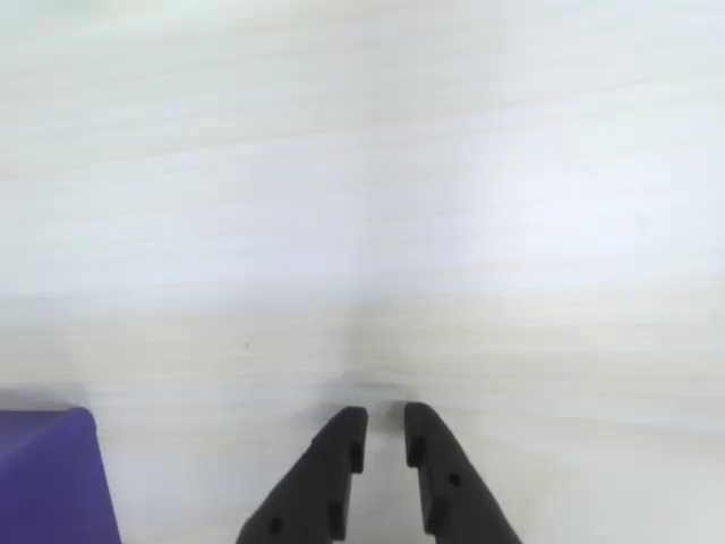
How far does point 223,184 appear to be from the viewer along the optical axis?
0.138m

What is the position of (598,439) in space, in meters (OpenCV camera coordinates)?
(0.083, 0.044, 0.122)

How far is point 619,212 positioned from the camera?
0.385 feet

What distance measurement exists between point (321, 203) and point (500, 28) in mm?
76

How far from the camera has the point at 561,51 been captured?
0.118 m

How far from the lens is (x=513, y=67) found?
0.121m

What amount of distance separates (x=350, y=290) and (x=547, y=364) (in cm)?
6.6

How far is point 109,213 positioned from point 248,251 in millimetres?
56

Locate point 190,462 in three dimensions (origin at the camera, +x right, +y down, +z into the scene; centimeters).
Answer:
(-5.2, 6.1, 14.6)

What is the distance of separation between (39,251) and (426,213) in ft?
0.477

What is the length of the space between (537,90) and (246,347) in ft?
0.408

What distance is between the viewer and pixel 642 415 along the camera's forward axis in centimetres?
12.0

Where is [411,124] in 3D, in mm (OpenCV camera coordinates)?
(26, -56, 126)

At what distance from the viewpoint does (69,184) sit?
0.148m

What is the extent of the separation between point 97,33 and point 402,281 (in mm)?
145

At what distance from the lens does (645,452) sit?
0.120 m

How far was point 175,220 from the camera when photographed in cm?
14.1

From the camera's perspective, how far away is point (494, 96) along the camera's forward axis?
12.2 cm
